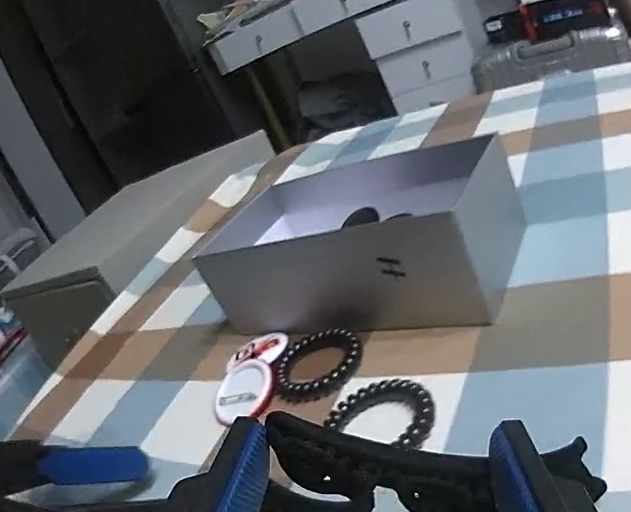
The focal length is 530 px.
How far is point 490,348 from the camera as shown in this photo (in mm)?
230

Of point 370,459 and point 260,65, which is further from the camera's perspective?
point 260,65

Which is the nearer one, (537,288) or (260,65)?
(537,288)

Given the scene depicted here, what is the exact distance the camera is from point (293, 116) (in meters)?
2.270

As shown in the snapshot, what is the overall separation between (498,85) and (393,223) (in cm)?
131.5

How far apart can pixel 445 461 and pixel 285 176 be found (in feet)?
1.846

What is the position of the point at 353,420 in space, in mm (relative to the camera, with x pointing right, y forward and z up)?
(16, 231, -74)

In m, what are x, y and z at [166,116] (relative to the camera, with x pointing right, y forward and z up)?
(-0.665, 2.224, 0.620)

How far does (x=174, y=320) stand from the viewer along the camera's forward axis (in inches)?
17.05

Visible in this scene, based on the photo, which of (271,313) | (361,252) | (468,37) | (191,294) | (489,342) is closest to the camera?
(489,342)

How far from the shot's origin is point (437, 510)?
0.361ft

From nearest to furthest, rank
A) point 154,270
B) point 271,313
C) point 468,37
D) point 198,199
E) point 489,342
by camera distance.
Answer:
1. point 489,342
2. point 271,313
3. point 154,270
4. point 198,199
5. point 468,37

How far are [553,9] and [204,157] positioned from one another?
101.5 cm

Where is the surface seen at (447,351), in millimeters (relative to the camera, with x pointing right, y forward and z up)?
(63, 243, -45)

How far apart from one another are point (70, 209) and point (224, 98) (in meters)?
1.454

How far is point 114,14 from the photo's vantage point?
2012mm

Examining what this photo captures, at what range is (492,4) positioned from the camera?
5.881 feet

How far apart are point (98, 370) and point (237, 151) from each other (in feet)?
1.355

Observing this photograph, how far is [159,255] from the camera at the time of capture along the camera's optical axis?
1.952 feet

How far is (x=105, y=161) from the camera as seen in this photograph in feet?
8.579

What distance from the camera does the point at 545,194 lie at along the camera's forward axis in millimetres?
330

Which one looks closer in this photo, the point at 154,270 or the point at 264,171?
the point at 154,270

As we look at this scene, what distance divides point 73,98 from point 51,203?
828mm
